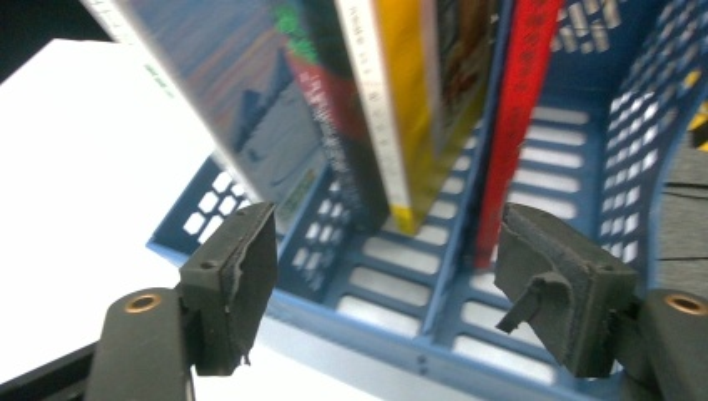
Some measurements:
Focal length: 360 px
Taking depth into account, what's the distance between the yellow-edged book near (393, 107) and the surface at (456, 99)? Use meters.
0.102 m
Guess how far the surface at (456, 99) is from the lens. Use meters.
0.255 m
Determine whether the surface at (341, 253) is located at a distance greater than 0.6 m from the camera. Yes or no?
no
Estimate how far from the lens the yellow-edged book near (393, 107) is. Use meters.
0.173 m
